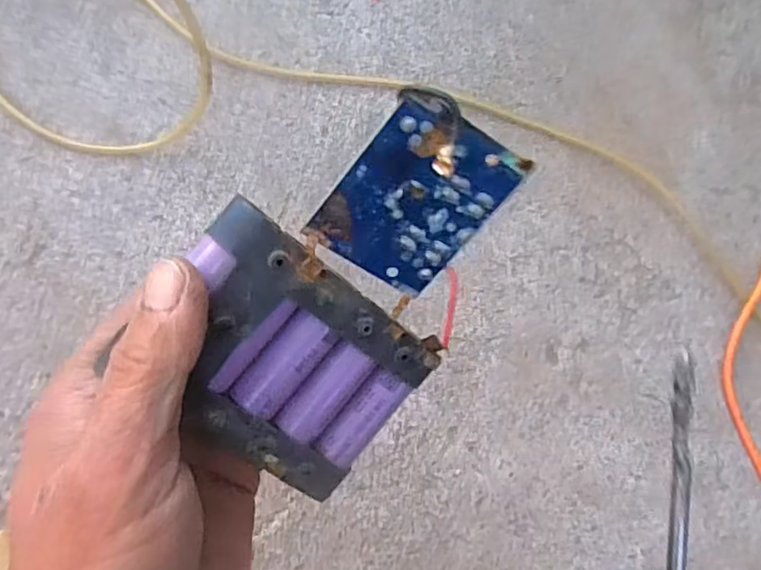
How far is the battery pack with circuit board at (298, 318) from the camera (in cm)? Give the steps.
Edge pixels: (444, 93), (182, 426)
Physical size: about 14.0 cm
Apparent size = sqrt((444 - 182)^2 + (426 - 93)^2) = 424 px
Focal length: about 620 px
Distance from the camera = focal length * physical size / apparent size = 620 * 14.0 / 424 = 20.5 cm
